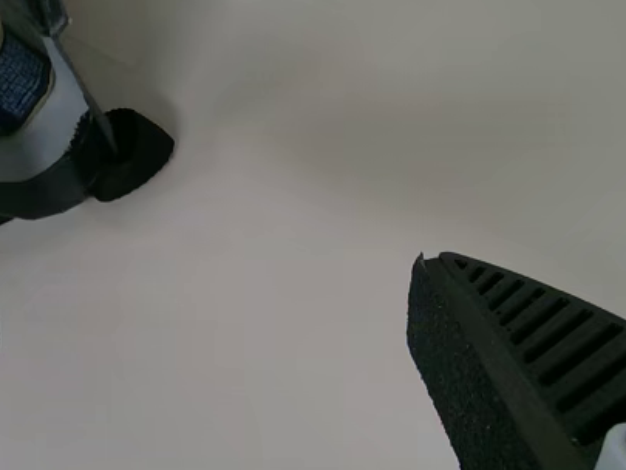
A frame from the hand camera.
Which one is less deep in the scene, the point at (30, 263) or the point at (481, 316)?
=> The point at (481, 316)
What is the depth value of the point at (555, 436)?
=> Approx. 0.073 metres
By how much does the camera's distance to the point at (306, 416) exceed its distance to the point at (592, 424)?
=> Approx. 0.171 metres
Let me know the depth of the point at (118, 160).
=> Approx. 0.273 metres
